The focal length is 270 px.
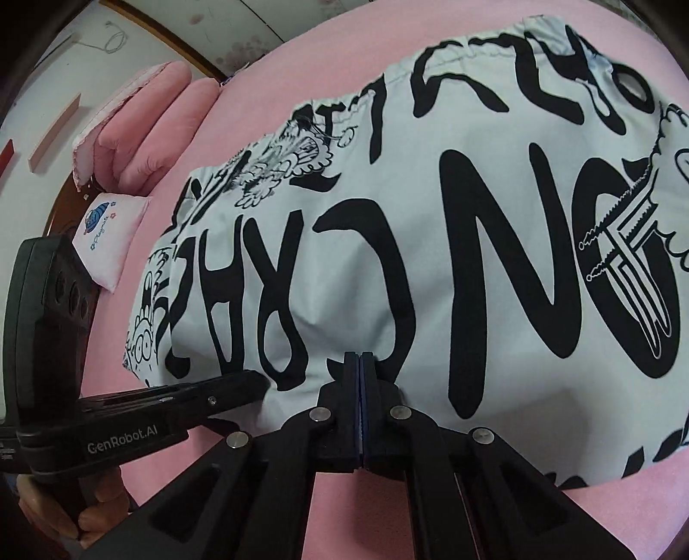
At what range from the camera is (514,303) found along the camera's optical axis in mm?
92

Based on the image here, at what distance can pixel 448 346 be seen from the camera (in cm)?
10.1

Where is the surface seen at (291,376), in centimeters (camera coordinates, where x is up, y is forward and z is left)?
(-4.3, 13.6, 3.3)

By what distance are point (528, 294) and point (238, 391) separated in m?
0.148

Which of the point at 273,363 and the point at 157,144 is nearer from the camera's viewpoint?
the point at 273,363

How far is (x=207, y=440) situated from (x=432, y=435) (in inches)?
7.22

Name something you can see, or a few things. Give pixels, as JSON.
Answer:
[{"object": "small printed white pillow", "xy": [110, 235]}]

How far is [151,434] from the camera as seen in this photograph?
84 mm

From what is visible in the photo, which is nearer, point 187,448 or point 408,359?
point 408,359

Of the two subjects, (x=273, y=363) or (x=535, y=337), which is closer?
(x=535, y=337)

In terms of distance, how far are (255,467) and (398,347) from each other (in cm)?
7.5

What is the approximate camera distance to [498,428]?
8.5 cm

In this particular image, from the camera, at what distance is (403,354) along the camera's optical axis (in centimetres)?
11.0

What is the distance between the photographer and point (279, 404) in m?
0.136

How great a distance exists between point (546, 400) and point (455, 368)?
42 mm

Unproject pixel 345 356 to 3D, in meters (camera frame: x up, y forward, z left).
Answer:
(-0.027, 0.120, 0.003)

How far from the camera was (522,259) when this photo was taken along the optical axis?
0.304 ft

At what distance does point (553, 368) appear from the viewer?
0.255ft
